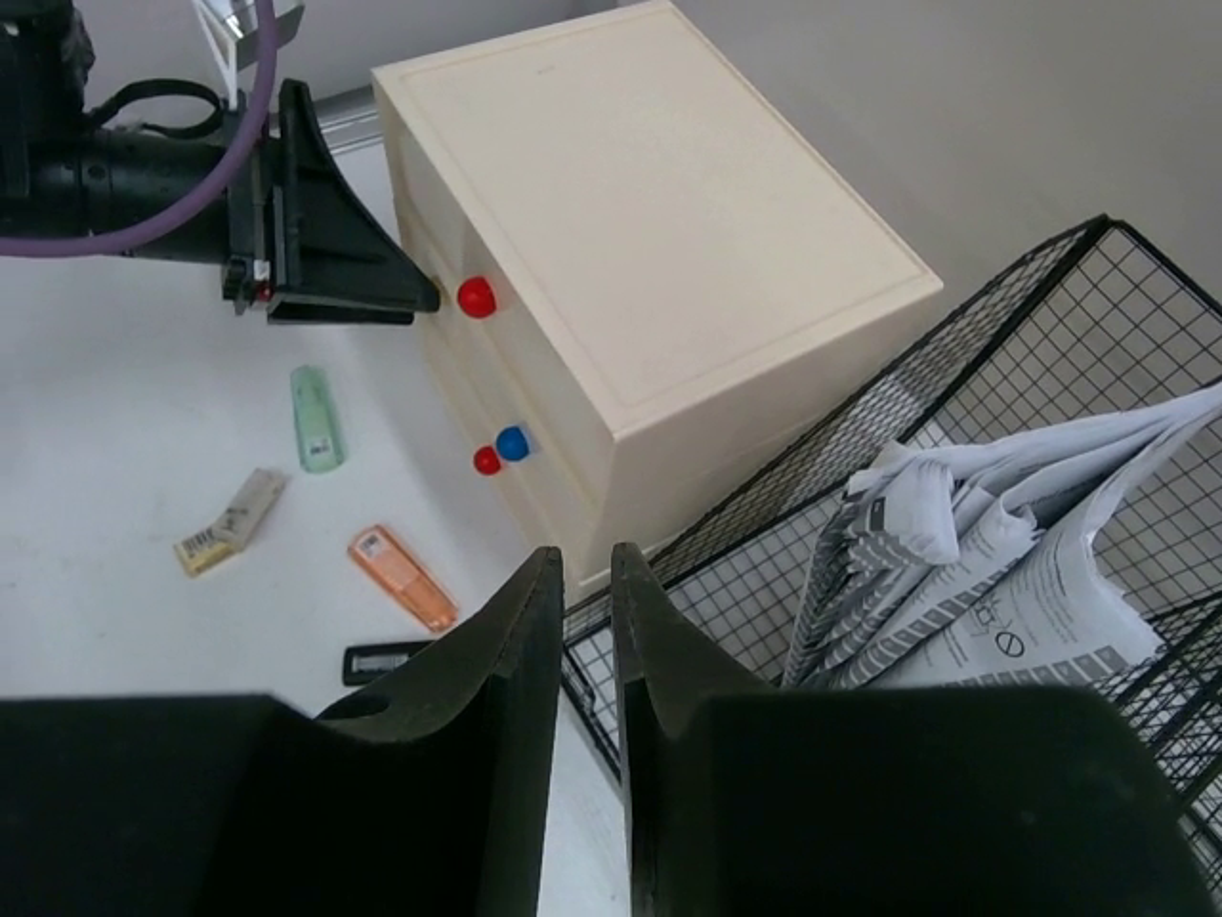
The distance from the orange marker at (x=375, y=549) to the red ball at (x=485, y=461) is 9.0 cm.
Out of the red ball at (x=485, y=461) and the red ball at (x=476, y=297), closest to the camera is the red ball at (x=476, y=297).
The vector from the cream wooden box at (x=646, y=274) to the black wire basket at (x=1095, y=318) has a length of 29.9 cm.
